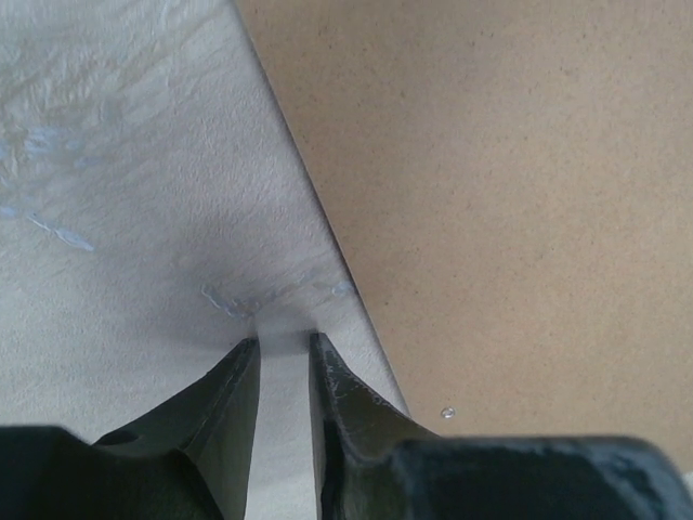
Question: what depth is the point at (408,212) at
In centimetres, please.
Answer: approximately 12.7 centimetres

Question: Estimate the camera's range to the backing board at pixel (547,195). In centimetres, please.
Answer: approximately 13.1 centimetres

Question: Tell me the distance from the viewpoint to the point at (321,72). In centimetres, please.
Answer: approximately 10.4 centimetres

Question: Where along the depth axis is the point at (572,401), counting from the camera? In centimetres, please.
Answer: approximately 18.4 centimetres

Question: How far is the point at (393,360) away from the backing board at pixel (547,195)? In centimetres, please.
Answer: approximately 6.9 centimetres

Question: How much distance separates the camera from the point at (196,335)? In centimetres, please.
Answer: approximately 14.0 centimetres

